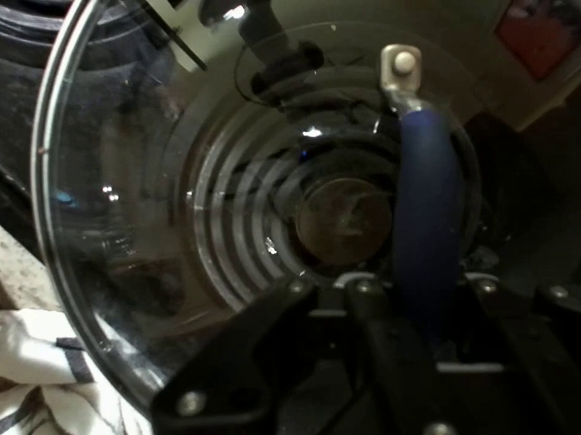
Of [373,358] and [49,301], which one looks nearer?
[373,358]

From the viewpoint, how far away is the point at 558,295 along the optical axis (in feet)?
0.388

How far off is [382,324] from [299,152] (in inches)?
7.25

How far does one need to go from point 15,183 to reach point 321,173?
0.173 m

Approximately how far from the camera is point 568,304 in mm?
113

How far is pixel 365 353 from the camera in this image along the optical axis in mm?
93

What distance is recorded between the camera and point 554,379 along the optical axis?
7.9cm

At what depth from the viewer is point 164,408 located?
8.4 cm

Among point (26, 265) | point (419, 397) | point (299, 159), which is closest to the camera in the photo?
point (419, 397)

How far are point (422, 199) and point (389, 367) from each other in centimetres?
6.0

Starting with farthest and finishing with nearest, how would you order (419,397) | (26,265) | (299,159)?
(26,265) > (299,159) > (419,397)

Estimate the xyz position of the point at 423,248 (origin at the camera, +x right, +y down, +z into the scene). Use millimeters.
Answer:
(40, 9, 129)

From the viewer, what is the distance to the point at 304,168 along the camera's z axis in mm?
275

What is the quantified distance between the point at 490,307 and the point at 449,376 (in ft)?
0.110

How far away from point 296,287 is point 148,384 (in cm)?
12.1

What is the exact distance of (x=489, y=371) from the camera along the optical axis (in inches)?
3.65

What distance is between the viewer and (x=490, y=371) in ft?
0.304

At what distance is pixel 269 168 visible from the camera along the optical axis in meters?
0.274

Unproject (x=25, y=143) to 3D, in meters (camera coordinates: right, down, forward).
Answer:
(-0.146, -0.041, 0.259)

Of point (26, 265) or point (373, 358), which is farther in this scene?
point (26, 265)

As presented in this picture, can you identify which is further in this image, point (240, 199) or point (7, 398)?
point (7, 398)

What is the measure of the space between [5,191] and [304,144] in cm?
16.9

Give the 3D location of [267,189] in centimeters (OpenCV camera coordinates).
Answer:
(-1.4, -1.7, 27.8)
